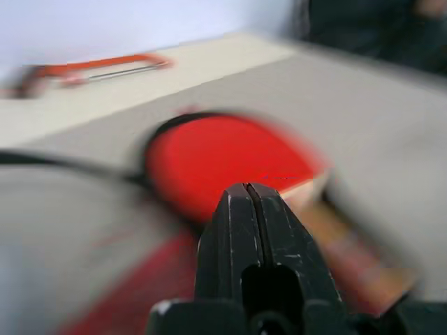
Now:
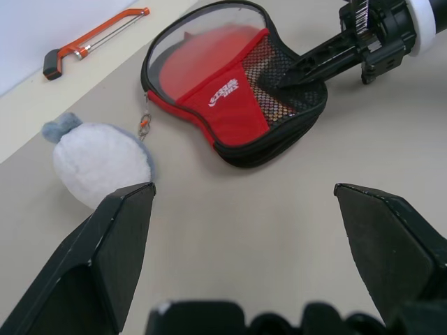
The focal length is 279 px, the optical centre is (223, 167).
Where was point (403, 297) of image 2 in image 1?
on the gripper
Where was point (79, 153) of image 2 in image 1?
out of view
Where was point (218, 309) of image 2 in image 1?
on the gripper
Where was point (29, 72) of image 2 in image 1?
[1, 79]
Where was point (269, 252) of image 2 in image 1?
out of view
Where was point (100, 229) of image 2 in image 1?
on the gripper
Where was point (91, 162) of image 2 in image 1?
out of view
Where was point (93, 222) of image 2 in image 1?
on the gripper
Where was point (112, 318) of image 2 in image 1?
on the gripper
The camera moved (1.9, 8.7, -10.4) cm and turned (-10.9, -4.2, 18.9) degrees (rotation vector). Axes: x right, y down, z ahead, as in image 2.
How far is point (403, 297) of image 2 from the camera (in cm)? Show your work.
Same point in image 1: it moves with the camera, so can't triangulate
Depth ≈ 6.7 cm
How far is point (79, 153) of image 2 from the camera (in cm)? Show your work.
Same point in image 1: out of view, so can't triangulate
Depth ≈ 22.6 cm
